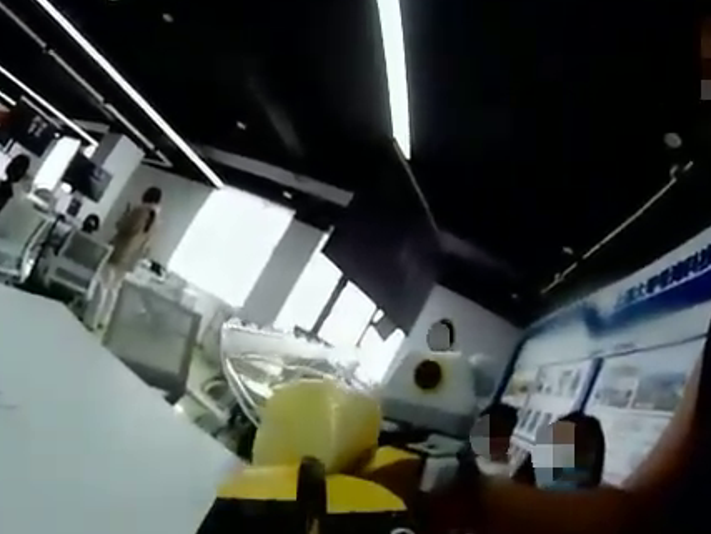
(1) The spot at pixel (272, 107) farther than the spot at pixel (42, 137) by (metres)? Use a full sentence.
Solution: Along the viewing axis, the spot at pixel (272, 107) lies beyond the spot at pixel (42, 137) by 1.15 meters.
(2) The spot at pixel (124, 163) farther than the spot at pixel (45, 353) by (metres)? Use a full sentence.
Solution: Along the viewing axis, the spot at pixel (124, 163) lies beyond the spot at pixel (45, 353) by 4.36 meters.
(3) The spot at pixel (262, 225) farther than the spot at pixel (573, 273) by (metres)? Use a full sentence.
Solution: Along the viewing axis, the spot at pixel (262, 225) lies beyond the spot at pixel (573, 273) by 2.20 meters.
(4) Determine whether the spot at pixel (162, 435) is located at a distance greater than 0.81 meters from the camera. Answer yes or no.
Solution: no
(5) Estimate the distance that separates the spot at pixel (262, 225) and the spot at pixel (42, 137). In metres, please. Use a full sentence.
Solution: A straight line from the spot at pixel (262, 225) to the spot at pixel (42, 137) would be 3.37 meters long.
